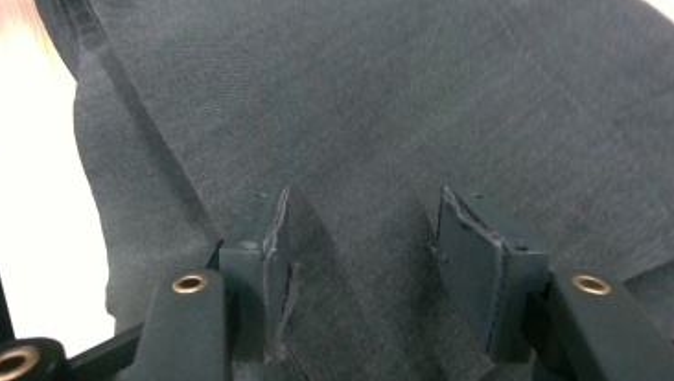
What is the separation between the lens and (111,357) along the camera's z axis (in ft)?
0.205

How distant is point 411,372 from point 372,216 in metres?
0.051

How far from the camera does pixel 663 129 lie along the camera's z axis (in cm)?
16.2

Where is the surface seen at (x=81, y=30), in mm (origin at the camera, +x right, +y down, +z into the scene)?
(-118, -74, 181)

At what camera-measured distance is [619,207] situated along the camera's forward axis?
13.7 cm

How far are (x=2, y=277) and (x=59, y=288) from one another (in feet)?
0.092

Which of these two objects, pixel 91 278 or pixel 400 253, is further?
pixel 91 278

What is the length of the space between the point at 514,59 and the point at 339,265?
11.7 centimetres

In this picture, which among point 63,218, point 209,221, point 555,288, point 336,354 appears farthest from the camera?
point 63,218

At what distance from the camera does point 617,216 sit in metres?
0.135

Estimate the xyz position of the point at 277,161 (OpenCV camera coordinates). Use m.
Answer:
(-0.022, -0.011, 0.150)

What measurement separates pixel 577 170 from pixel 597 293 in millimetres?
95

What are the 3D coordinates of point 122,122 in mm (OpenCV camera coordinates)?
(-88, -28, 162)

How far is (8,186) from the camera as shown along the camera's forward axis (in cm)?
18.3

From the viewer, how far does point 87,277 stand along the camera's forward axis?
16.3 centimetres

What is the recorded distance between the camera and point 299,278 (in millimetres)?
126

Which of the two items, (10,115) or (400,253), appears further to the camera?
(10,115)

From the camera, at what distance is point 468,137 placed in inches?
6.15

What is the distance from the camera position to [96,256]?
167 mm

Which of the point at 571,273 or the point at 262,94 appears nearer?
the point at 571,273

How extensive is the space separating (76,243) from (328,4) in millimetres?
153

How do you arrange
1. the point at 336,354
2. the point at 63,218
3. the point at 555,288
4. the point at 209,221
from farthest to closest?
1. the point at 63,218
2. the point at 209,221
3. the point at 336,354
4. the point at 555,288

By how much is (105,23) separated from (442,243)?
0.576ft
